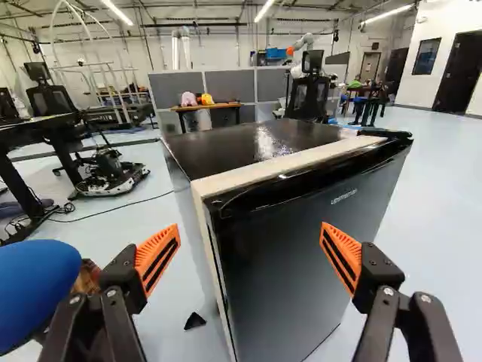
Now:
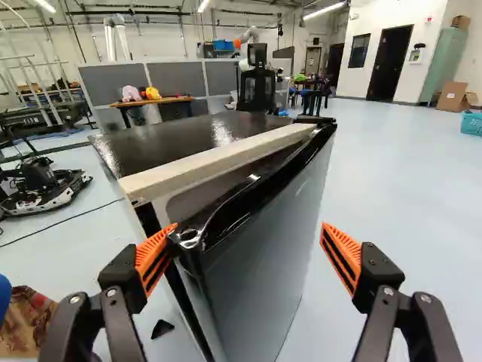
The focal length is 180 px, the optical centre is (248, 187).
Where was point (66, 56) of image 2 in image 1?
[138, 63]
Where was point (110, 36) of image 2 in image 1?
[176, 47]
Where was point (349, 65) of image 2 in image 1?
[413, 72]
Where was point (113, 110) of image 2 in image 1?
[172, 113]
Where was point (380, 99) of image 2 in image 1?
[449, 110]
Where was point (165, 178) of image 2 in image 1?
[234, 185]
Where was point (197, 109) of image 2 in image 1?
[245, 115]
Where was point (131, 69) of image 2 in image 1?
[191, 77]
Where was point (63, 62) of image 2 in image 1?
[135, 69]
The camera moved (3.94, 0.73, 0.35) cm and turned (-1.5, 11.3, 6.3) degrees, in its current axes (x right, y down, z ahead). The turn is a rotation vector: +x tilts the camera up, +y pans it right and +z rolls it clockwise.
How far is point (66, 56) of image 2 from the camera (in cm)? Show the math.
Match in image 1: (138, 63)
Lens distortion: too large to triangulate
Estimated depth ≈ 412.8 cm
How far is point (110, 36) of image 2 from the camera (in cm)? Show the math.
Match in image 1: (176, 47)
Lens distortion: too large to triangulate
Estimated depth ≈ 221.6 cm
